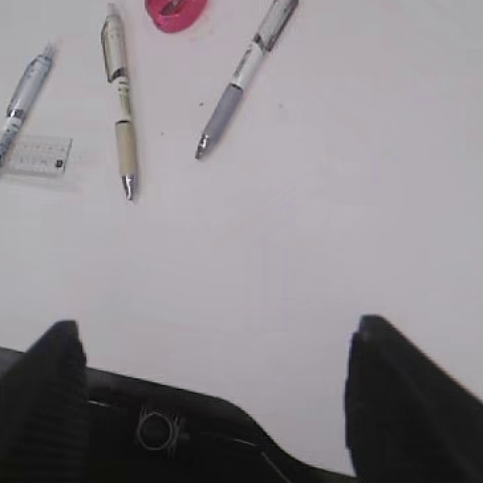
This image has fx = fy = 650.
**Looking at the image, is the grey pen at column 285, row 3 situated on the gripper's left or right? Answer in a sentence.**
Compared with the jaws, the grey pen at column 285, row 3 is off to the right.

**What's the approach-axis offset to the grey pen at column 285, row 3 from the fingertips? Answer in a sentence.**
In the pointing direction, the distance still to close between the jaws and the grey pen at column 285, row 3 is 360 millimeters.

